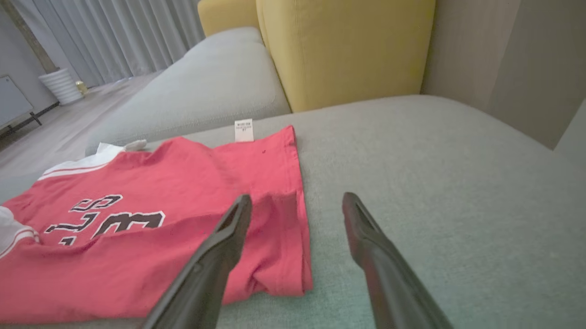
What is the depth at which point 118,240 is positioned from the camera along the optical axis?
204mm

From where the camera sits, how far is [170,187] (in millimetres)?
266

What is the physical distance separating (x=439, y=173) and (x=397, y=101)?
8.98 inches

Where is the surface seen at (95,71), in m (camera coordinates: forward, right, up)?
(3.099, -2.817, 1.586)

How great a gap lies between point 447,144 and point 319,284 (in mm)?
230

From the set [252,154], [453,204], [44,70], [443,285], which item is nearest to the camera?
[443,285]

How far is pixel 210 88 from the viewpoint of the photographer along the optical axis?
0.651 m

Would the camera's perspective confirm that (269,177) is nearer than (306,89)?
Yes

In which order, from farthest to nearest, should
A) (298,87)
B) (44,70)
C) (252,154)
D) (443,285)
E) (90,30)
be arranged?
(90,30) > (44,70) > (298,87) > (252,154) > (443,285)

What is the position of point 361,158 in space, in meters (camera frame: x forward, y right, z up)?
(0.266, 0.080, 0.028)

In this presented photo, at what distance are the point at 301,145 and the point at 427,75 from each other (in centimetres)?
42.9

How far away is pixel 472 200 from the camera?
201mm

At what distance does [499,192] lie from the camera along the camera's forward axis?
205mm

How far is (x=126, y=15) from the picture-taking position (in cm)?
279.7

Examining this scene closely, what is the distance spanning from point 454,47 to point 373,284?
0.564 m

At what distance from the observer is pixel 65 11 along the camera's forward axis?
2.640 m

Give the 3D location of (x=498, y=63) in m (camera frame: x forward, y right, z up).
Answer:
(0.366, 0.348, 0.203)

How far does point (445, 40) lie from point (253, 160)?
485mm

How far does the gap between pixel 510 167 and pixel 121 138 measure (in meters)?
0.744

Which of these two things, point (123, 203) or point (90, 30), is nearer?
point (123, 203)

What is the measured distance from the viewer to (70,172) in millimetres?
328

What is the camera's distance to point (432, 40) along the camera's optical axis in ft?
1.593

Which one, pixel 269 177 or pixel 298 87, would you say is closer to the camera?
pixel 269 177
